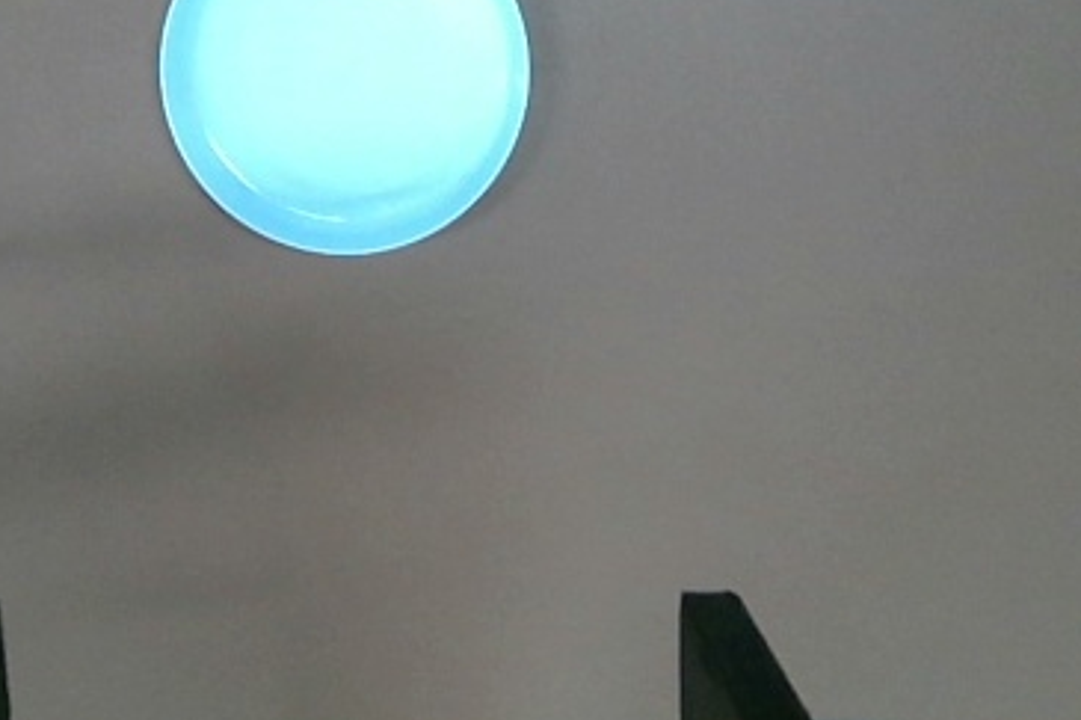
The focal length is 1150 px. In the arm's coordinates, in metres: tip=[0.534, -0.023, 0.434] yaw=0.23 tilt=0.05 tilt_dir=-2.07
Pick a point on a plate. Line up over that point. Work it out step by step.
Plate: at (347, 72)
Where the gripper would land: (418, 185)
Error right in the picture ~ -0.035 m
Error up in the picture ~ 0.060 m
Picture right, in the arm's axes = (cos(yaw), sin(yaw)) = (cos(0.23), sin(0.23)) = (0.974, 0.228)
Picture up, in the arm's axes = (-sin(yaw), cos(yaw)) = (-0.228, 0.974)
Move = error right * picture right + error up * picture up = -0.035 * (0.974, 0.228) + 0.060 * (-0.228, 0.974) = (-0.048, 0.050) m
New position = tip + move = (0.534, -0.023) + (-0.048, 0.050) = (0.486, 0.027) m
Length of the move = sqrt((-0.048)**2 + 0.050**2) = 0.069 m
Lined up to begin with (within 0.02 m)? 0.069 >= 0.02, so no
